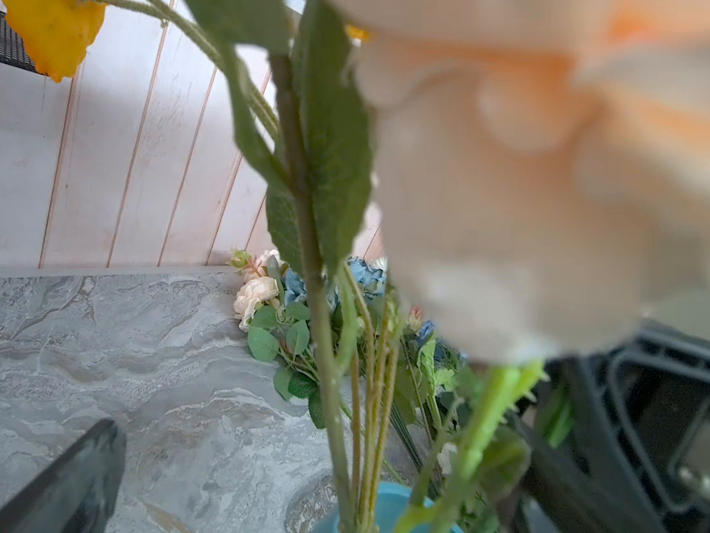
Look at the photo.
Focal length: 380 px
the green leaf @ (264, 346) sideways correction: 4.6 centimeters left.
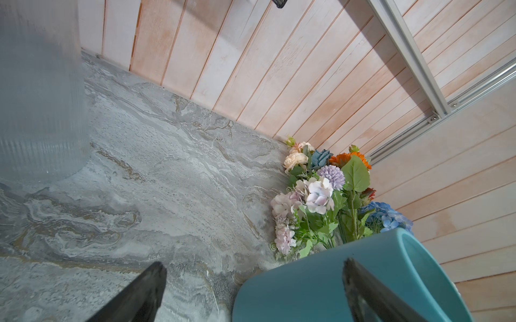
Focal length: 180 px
the green leaf @ (355, 172) sideways correction: 26.5 centimeters right.
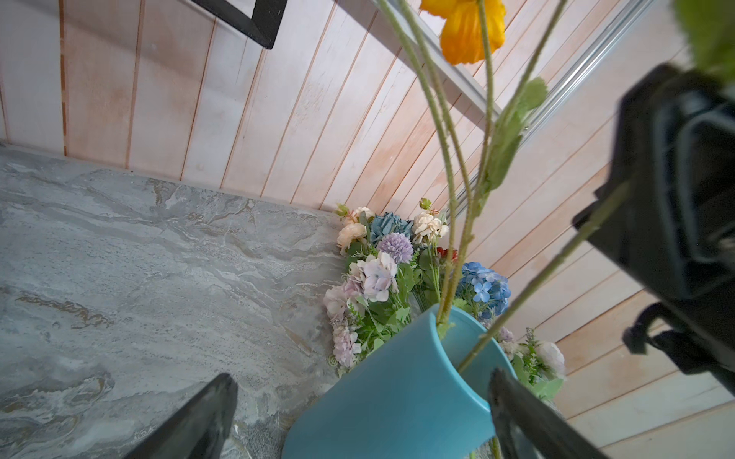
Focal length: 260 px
the thin green stem @ (616, 198) sideways correction: 10.5 centimeters right.
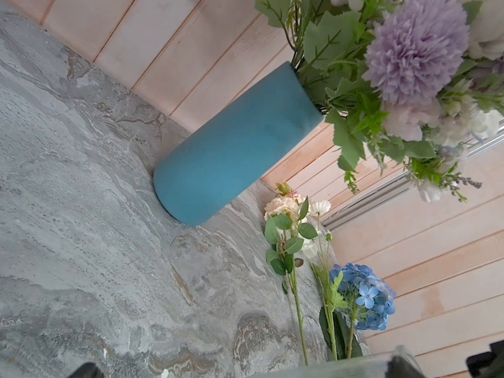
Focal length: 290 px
the blue vase @ (259, 127) sideways correction: 2.3 centimeters right.
